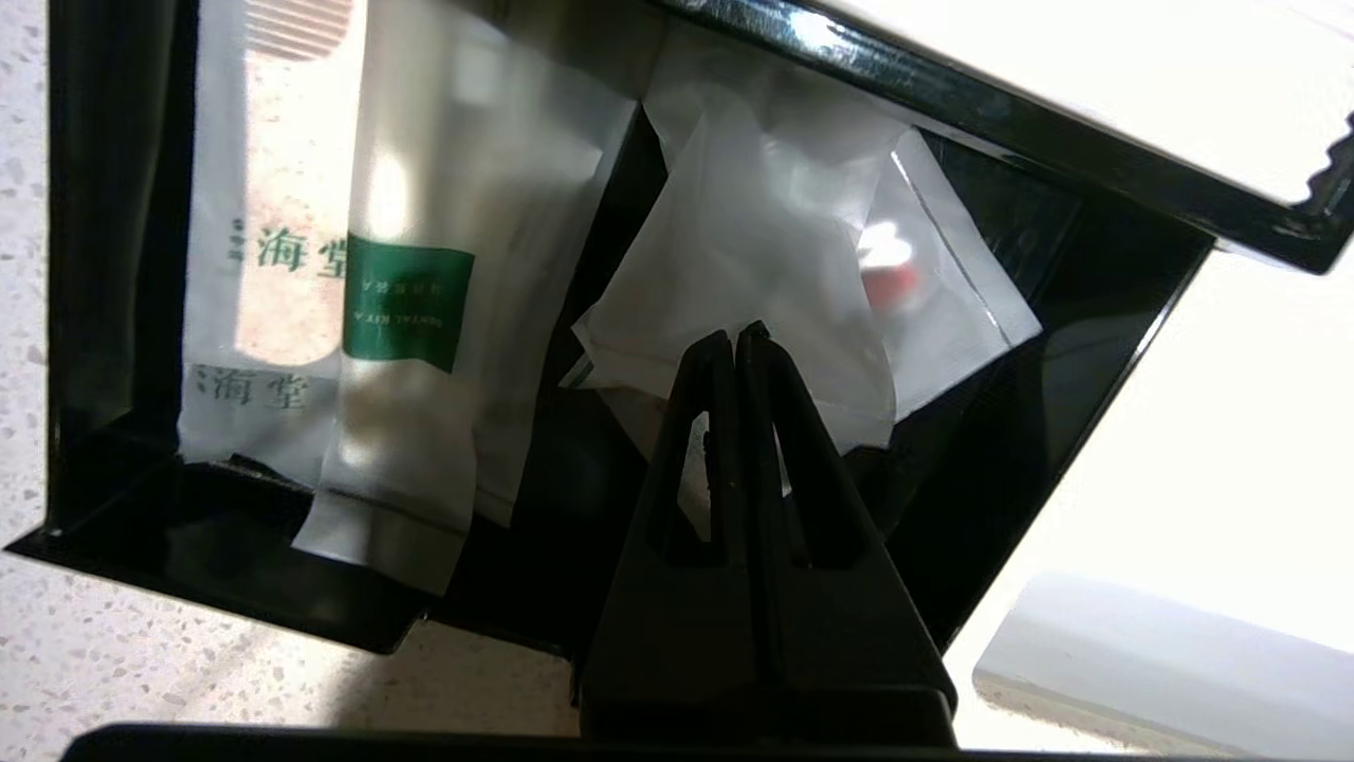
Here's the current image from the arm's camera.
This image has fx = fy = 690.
The real width of the green label at <408, 302> is roughly 25 millimeters.
The green label at <408, 302> appears at a camera distance of 150 millimeters.
